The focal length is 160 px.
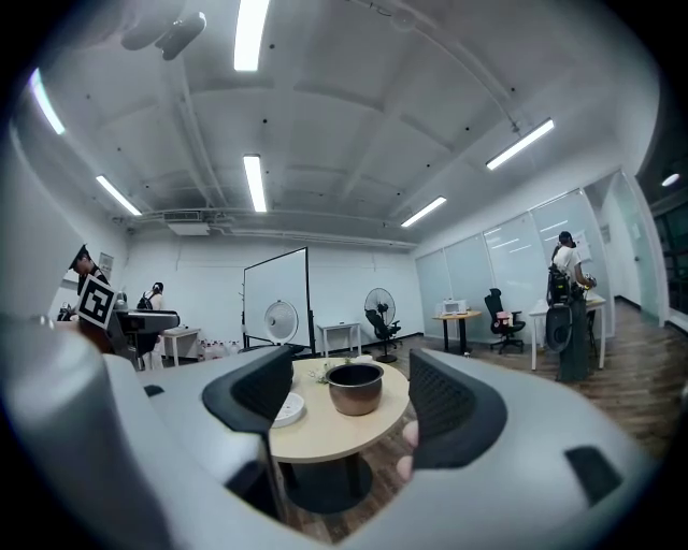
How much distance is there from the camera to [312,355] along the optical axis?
1.26 m

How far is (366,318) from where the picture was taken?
405.5cm

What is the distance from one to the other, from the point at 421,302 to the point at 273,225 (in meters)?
4.62

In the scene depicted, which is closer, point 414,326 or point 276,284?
point 276,284

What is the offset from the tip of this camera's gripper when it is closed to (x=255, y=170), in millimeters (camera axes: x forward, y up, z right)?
(1540, 1308, -1165)

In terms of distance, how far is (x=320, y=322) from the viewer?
3636mm

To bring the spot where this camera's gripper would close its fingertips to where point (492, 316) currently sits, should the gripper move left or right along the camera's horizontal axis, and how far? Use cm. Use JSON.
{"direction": "right", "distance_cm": 260.9}

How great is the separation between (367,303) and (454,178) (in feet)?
11.19

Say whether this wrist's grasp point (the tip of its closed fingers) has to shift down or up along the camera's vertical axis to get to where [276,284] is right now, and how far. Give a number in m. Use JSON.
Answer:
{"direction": "down", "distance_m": 0.075}

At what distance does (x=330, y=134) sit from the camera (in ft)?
7.10

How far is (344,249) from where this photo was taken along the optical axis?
4.35m

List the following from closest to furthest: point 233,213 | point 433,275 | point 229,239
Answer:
point 233,213 < point 229,239 < point 433,275

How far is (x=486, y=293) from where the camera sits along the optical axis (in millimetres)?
2810

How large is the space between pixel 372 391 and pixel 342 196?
3876 mm

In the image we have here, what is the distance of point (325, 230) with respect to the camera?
165.21 inches

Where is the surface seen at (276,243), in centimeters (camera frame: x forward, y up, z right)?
(370.0, 68.7, -177.5)

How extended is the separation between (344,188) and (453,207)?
9.021 ft

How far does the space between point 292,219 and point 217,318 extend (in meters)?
2.90

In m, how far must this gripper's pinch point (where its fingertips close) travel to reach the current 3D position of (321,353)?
3.87

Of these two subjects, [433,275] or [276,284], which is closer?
[276,284]

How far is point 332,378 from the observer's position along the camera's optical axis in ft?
1.98

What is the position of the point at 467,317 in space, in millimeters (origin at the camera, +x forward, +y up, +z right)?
(2415, -798, 2030)

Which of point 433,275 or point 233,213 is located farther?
point 433,275

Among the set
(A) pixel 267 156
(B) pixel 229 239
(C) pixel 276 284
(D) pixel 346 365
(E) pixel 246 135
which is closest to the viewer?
(D) pixel 346 365

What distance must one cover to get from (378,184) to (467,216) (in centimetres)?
221.5

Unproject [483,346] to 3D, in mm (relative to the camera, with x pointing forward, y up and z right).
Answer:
(2557, -1510, 2677)

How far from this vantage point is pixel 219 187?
2.51 metres
